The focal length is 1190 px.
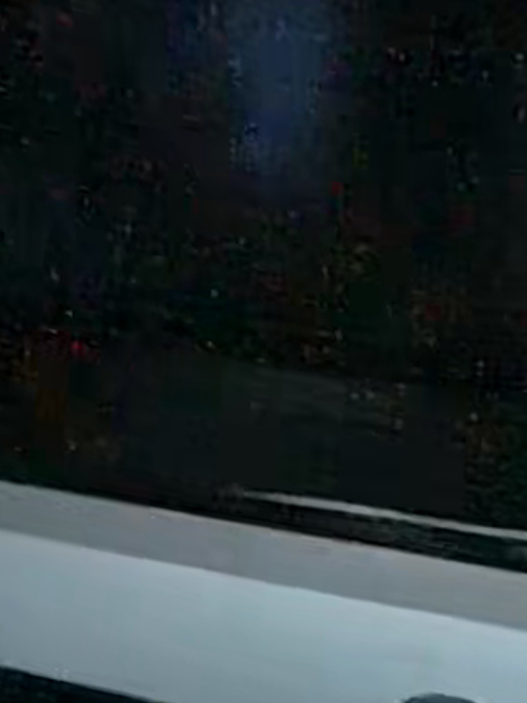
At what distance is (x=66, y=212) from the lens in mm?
749

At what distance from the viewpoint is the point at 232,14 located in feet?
2.390

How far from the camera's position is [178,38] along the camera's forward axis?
2.395 ft

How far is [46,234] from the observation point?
0.749m

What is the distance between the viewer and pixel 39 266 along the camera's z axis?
75.4 centimetres

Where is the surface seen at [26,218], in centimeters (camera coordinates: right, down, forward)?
(-14.8, -8.2, 74.4)

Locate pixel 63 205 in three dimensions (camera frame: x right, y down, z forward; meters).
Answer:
(-0.124, -0.090, 0.745)

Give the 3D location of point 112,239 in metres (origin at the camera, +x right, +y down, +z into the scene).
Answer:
(-0.096, -0.070, 0.759)

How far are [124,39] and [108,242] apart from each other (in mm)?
121

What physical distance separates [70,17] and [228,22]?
0.310ft

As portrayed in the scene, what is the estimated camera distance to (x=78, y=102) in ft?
2.386

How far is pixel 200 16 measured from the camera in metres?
0.729

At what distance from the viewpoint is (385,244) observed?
766mm

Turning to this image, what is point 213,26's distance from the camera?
73.2 centimetres
